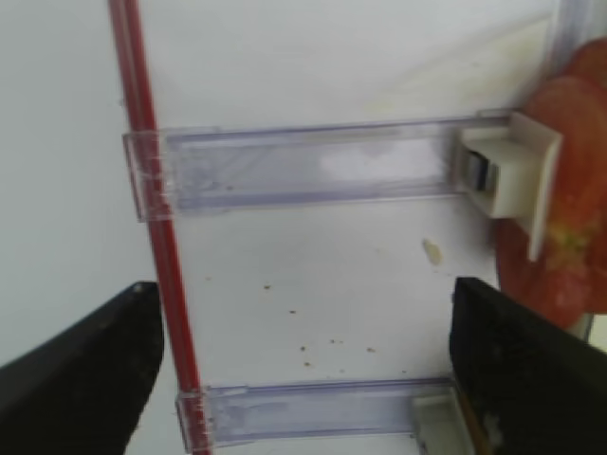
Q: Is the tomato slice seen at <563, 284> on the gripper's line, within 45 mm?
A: nope
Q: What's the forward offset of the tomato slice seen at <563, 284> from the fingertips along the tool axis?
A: 34 mm
